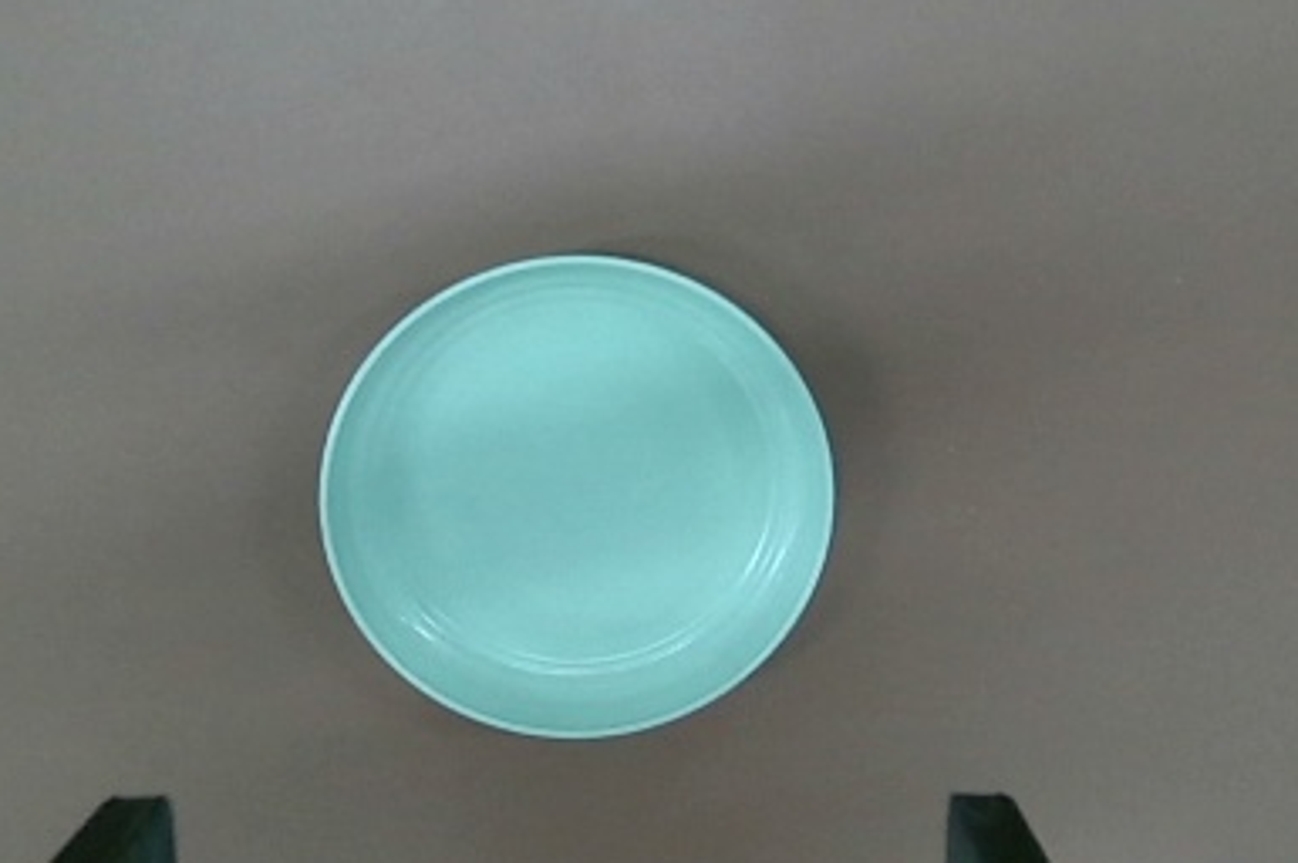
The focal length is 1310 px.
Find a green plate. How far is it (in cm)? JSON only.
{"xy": [574, 460], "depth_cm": 52.1}
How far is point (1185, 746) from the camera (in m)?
0.576
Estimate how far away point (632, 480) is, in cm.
52.4
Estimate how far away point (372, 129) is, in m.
0.493
